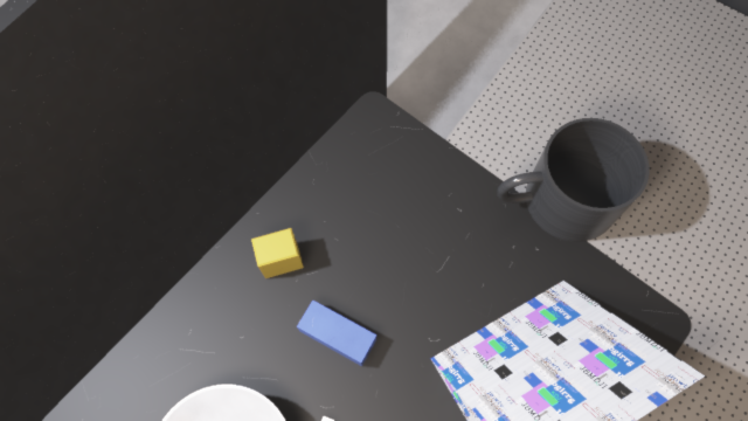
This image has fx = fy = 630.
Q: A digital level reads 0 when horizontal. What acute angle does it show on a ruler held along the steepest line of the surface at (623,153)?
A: 90 deg.
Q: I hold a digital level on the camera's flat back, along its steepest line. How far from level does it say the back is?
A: 22 deg.
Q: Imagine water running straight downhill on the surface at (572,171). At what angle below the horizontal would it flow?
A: 0 deg.
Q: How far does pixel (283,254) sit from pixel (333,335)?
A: 3.3 inches.
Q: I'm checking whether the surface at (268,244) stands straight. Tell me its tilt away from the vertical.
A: 90 deg.
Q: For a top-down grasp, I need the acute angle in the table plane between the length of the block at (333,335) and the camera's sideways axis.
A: 29 deg.
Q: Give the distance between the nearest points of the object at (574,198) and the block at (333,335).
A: 6.7 inches.
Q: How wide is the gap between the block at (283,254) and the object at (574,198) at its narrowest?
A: 7.6 inches.
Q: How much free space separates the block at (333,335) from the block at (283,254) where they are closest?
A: 1.5 inches.
